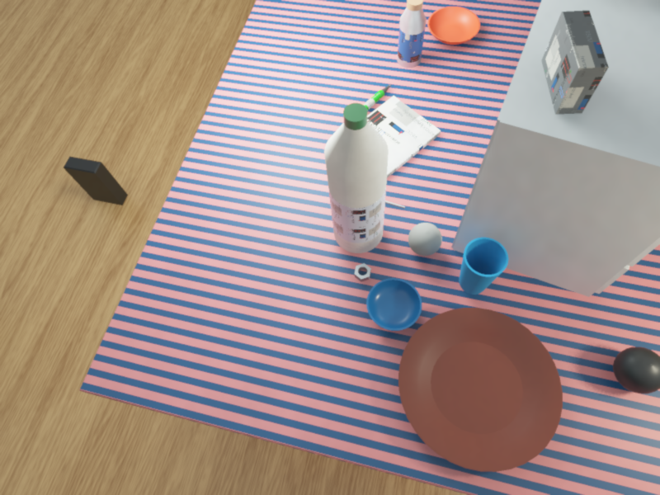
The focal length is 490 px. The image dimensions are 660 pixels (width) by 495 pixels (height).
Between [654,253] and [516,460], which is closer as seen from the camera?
[516,460]

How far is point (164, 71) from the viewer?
7.203 feet

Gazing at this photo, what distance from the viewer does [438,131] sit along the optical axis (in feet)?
3.114

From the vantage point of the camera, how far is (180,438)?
149.5 centimetres

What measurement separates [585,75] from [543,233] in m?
0.258

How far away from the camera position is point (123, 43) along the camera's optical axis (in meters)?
2.295

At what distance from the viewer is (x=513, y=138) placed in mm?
564

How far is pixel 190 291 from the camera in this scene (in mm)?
844

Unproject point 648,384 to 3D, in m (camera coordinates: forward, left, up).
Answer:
(0.677, -0.443, -0.190)

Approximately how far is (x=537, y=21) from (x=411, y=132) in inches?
14.02

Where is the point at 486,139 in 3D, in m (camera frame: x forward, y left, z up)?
(0.947, -0.304, 0.211)

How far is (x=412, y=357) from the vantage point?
2.468ft

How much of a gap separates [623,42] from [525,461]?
559mm

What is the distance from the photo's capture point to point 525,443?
27.19 inches

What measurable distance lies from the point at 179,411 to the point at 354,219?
0.403 m

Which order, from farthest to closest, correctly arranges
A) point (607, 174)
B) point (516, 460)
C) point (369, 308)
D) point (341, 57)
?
point (341, 57) → point (369, 308) → point (516, 460) → point (607, 174)

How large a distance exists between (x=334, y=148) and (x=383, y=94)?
1.366 ft

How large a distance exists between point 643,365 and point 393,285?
1.222 ft

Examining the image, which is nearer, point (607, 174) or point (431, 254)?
point (607, 174)

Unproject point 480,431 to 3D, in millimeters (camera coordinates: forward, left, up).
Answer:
(712, -220, -270)

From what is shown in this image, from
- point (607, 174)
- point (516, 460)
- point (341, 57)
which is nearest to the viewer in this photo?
point (607, 174)

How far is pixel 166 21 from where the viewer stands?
92.30 inches
